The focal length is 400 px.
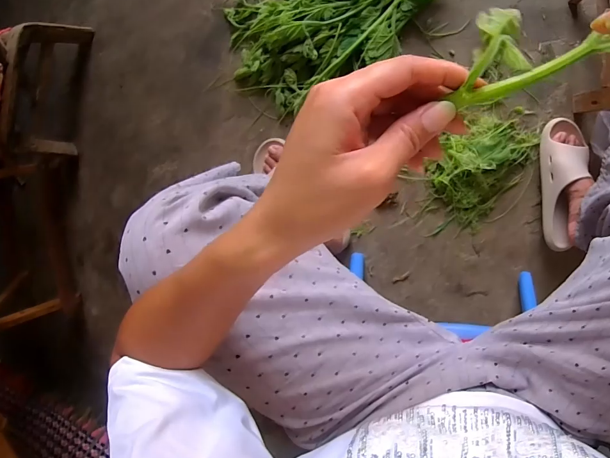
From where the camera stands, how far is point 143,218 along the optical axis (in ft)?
1.179

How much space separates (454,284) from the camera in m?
0.743

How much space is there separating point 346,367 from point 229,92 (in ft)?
1.919

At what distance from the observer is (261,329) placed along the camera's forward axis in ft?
1.240

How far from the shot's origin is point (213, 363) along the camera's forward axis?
1.222 feet

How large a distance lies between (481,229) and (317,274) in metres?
0.423

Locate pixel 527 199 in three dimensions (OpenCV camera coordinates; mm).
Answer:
(427, -55, 674)

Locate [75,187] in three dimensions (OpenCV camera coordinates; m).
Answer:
(-0.643, -0.093, 0.944)

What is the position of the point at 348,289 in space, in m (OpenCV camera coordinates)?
(0.049, 0.070, 0.455)

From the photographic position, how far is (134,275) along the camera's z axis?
13.61 inches

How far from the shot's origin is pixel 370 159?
180 millimetres

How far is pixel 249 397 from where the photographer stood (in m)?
0.396

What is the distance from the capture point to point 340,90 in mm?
179

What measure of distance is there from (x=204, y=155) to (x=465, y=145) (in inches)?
20.71

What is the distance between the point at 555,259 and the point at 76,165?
1.198m

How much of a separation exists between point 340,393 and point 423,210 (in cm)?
44.0

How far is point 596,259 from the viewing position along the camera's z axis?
350 mm
